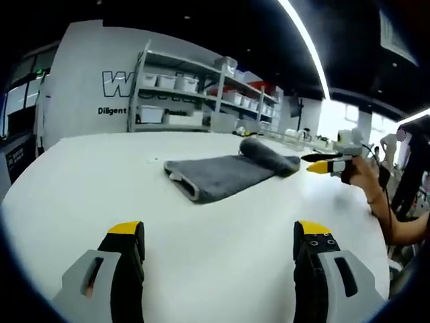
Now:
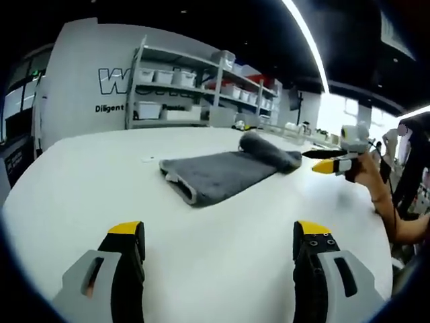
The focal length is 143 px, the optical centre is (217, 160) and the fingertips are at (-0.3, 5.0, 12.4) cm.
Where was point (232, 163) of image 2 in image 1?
[233, 166]
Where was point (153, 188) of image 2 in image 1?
[156, 187]
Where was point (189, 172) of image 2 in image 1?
[192, 172]
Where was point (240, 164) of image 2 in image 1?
[240, 167]
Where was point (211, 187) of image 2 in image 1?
[212, 185]
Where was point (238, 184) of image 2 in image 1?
[238, 184]
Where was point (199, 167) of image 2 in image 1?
[202, 168]
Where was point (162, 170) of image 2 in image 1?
[166, 170]
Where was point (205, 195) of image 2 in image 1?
[207, 192]
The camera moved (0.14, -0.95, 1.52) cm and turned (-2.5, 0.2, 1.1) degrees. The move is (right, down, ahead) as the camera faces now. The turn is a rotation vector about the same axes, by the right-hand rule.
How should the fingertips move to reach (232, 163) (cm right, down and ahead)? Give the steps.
Same point in image 1: (233, 166)
Lens distortion: small
With the camera's turn undone = (233, 166) rotated by (2.5, -0.2, -1.1) degrees = (233, 159)
Shift in y = 159 - 163 = -4 px, too small to triangulate
Depth ≈ 34.4 cm
Right of the camera = (x - centre x) × depth / focal length = (232 - 217) × 34.4 / 143 = 3.6 cm
Down from the camera = (y - centre y) × depth / focal length = (163 - 160) × 34.4 / 143 = 0.7 cm
Offset = (right, down, depth) - fingertips = (3.6, 0.7, 34.4) - (-0.3, 5.0, 12.4) = (3.9, -4.3, 22.0) cm
Would closing now pinch that exact spot? no
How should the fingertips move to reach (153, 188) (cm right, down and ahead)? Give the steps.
Same point in image 1: (156, 187)
Lens distortion: small
With the camera's turn undone = (156, 187) rotated by (2.5, -0.2, -1.1) degrees = (156, 182)
Shift in y = 182 - 188 = -6 px, too small to triangulate
Depth ≈ 22.6 cm
Right of the camera ≈ -11.1 cm
Down from the camera ≈ 4.8 cm
Offset = (right, down, depth) - fingertips = (-11.1, 4.8, 22.6) - (-0.3, 5.0, 12.4) = (-10.8, -0.2, 10.2) cm
Would closing now pinch that exact spot? no
